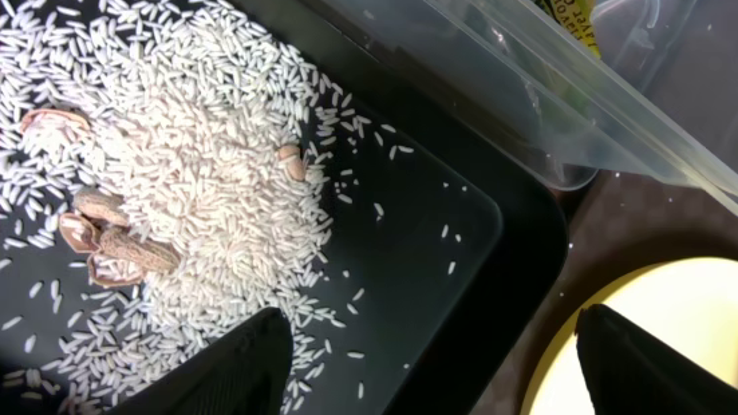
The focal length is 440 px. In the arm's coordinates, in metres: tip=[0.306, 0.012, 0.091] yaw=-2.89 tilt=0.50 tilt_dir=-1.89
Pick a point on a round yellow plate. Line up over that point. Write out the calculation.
Round yellow plate: at (702, 301)
Spot straight below the gripper: (363, 242)
Gap right in the picture ≈ 0.185 m
Gap up in the picture ≈ -0.039 m
Picture right, in the arm's axes = (cos(yaw), sin(yaw)) = (cos(-2.89), sin(-2.89)) = (-0.969, -0.249)
Picture up, in the arm's axes = (-sin(yaw), cos(yaw)) = (0.249, -0.969)
Move = gap right · picture right + gap up · picture up = 0.185 · (-0.969, -0.249) + (-0.039) · (0.249, -0.969) = (-0.189, -0.008) m
Target = tip + move = (0.306, 0.012) + (-0.189, -0.008) = (0.117, 0.004) m
Distance to move = √((-0.189)² + (-0.008)²) = 0.189 m
Lined up already (within 0.02 m)? 0.189 ≥ 0.02, so no
